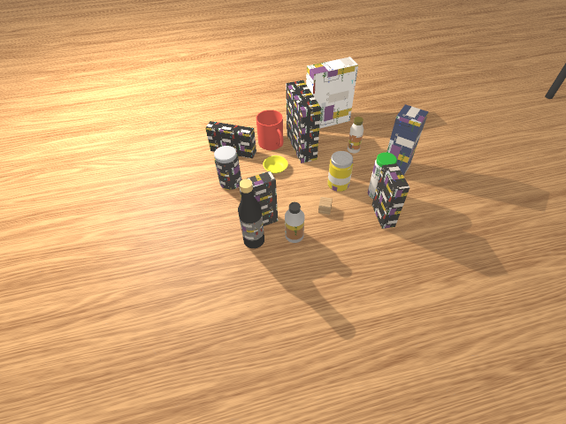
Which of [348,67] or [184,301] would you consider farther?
[348,67]

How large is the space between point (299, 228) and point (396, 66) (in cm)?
106.7

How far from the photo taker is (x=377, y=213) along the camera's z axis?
1037 mm

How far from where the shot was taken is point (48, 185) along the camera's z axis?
115.9cm

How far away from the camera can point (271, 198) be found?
3.126 feet

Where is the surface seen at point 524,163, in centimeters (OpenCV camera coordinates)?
(81.0, -16.1, 117.6)

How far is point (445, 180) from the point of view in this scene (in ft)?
3.723

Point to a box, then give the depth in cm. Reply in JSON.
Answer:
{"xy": [406, 135], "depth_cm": 102.9}

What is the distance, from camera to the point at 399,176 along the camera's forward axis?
0.918m

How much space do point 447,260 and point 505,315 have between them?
18.1cm

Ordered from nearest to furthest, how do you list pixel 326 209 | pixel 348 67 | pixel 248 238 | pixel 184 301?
pixel 184 301, pixel 248 238, pixel 326 209, pixel 348 67

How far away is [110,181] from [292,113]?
2.109 ft

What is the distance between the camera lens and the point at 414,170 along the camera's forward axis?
1.166 metres

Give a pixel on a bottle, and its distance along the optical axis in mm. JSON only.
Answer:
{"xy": [294, 223], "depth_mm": 924}

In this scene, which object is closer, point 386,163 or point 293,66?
point 386,163

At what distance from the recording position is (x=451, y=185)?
3.673ft

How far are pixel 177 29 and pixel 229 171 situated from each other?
1258mm

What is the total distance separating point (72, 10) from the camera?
208.3 cm

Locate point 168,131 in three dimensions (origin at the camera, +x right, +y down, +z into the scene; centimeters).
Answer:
(-43.3, -30.6, 132.8)
